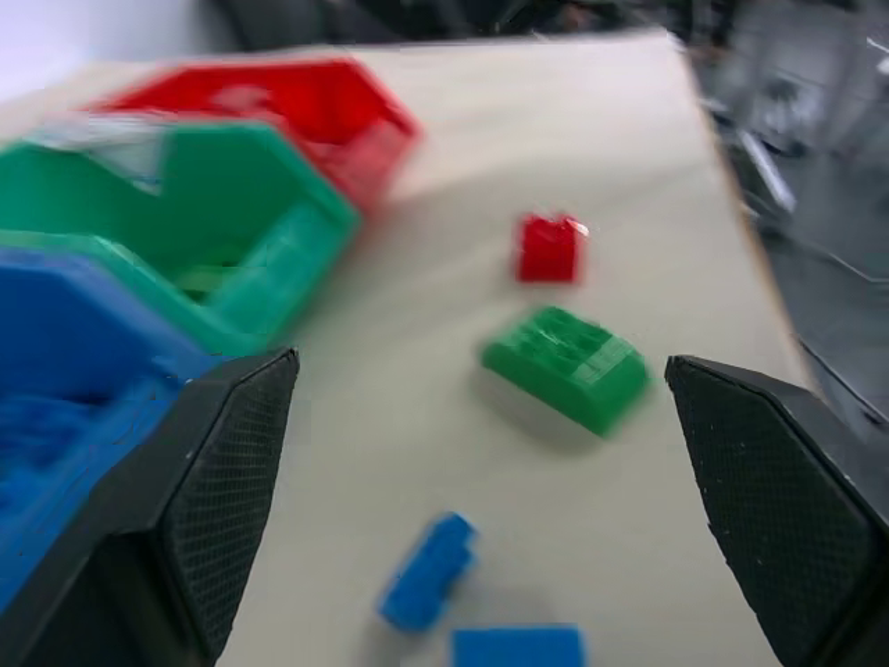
- How wide should I open the fingers to get around the red block at column 550, row 243?
- 3.0 cm
- From this vantage point, how far off is the red block at column 550, row 243?
- 26.2 cm
